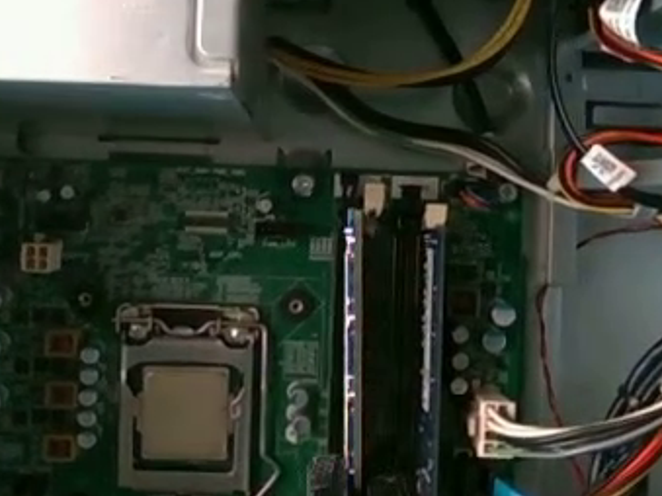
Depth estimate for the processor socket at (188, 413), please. around 10.7in
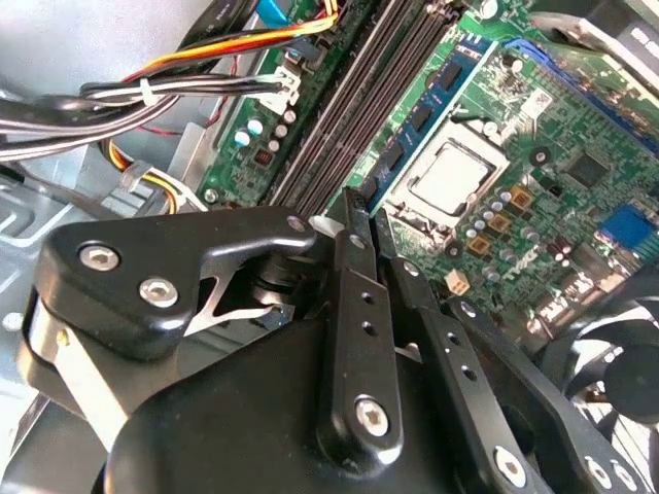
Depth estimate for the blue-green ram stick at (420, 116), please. around 6.2in
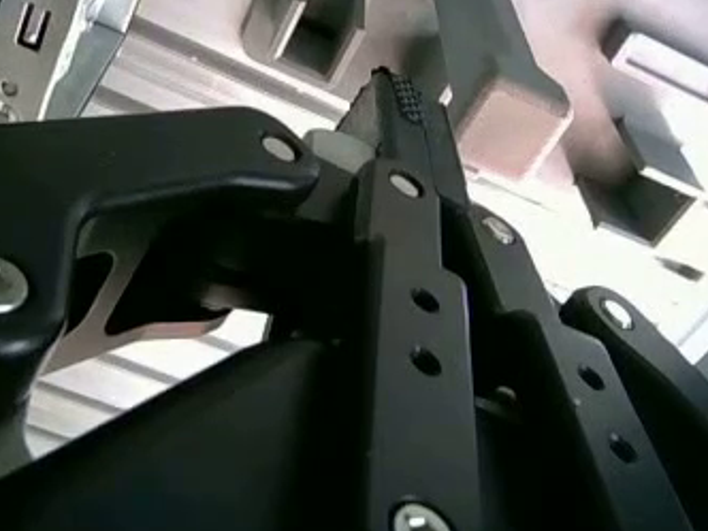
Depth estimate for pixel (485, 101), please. around 8.8in
